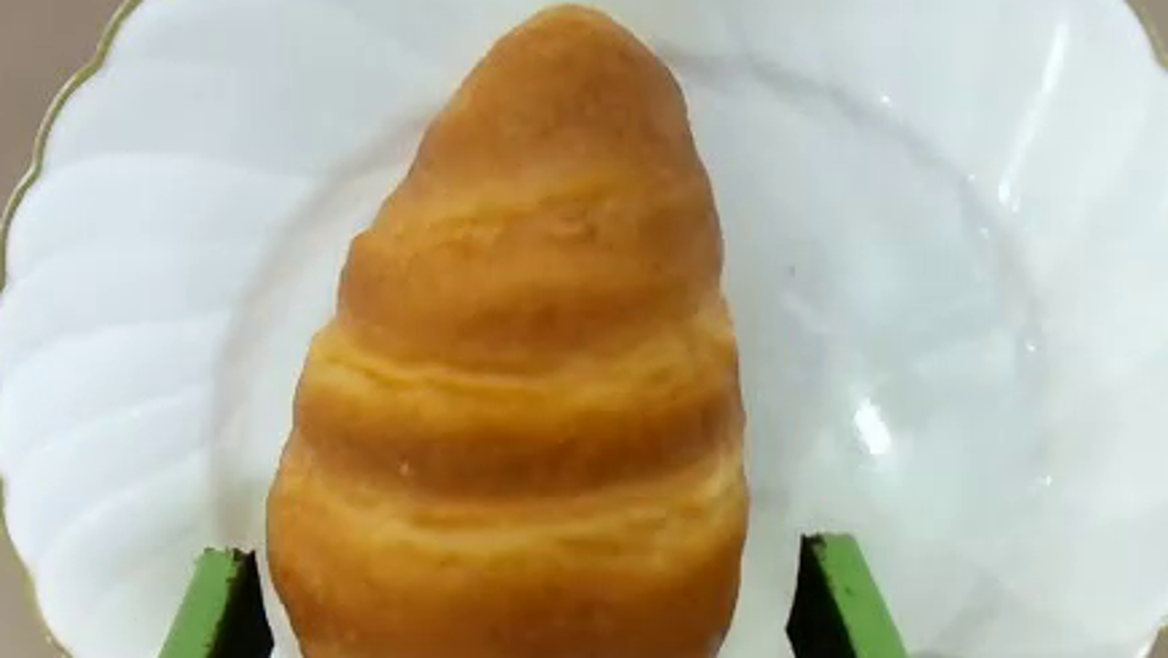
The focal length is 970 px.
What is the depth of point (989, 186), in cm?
13.2
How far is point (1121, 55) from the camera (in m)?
0.119
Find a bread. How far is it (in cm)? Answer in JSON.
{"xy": [511, 417], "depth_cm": 11.4}
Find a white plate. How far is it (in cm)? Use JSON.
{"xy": [1021, 175], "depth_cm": 13.0}
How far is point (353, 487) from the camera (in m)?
0.121
